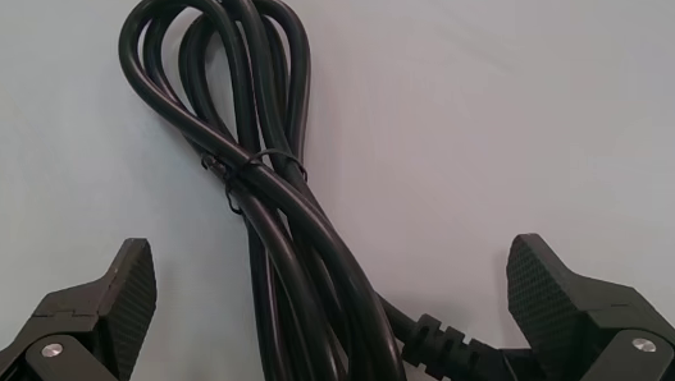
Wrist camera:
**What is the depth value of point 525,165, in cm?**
18.0 centimeters.

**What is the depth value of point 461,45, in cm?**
19.3 centimeters.

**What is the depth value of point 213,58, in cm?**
20.3 centimeters.

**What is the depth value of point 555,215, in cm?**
17.7 centimeters.

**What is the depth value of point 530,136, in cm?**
18.2 centimeters.

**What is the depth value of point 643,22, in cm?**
19.0 centimeters.

